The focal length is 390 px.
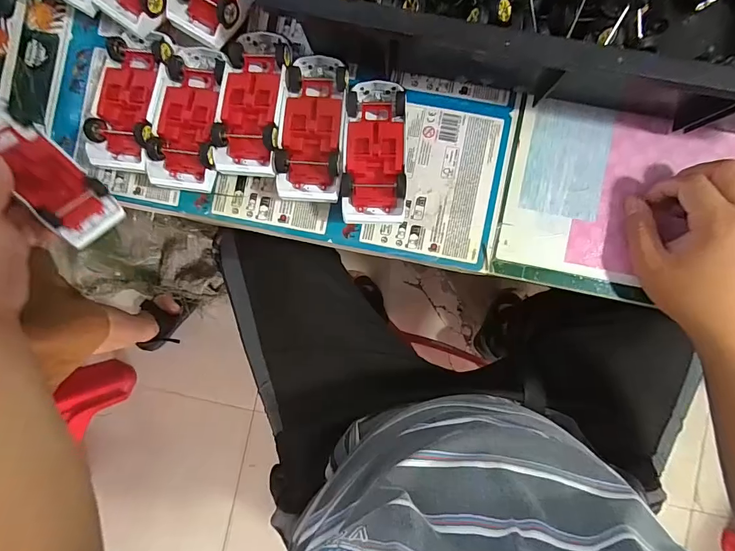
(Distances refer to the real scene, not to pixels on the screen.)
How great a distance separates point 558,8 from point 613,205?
16.7 centimetres

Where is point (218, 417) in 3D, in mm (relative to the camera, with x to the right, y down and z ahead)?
(-411, 394, 1078)

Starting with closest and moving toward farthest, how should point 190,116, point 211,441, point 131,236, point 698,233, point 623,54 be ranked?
point 623,54 < point 698,233 < point 190,116 < point 131,236 < point 211,441

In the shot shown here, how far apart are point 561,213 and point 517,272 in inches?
2.62

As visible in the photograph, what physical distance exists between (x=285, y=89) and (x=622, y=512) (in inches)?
16.21

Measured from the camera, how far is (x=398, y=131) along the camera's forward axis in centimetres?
33.2

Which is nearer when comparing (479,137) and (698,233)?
(698,233)

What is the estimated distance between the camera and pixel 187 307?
1049mm

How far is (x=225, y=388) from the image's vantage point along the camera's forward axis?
1.088 m

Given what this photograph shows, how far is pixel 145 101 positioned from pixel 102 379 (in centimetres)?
98.6

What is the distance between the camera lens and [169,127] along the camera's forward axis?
33.7cm

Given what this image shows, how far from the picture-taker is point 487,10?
28.2 centimetres

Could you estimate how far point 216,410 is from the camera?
3.541 feet

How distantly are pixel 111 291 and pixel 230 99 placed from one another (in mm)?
889

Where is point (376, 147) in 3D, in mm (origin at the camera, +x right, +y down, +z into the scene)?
(8, -109, 329)

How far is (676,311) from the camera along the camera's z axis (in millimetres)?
316

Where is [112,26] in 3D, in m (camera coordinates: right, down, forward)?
(-0.243, -0.238, 0.371)

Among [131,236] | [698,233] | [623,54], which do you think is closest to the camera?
[623,54]

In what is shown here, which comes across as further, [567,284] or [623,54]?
[567,284]

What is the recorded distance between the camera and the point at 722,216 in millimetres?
282

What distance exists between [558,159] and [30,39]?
20.19 inches

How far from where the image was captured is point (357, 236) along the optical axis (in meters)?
0.359
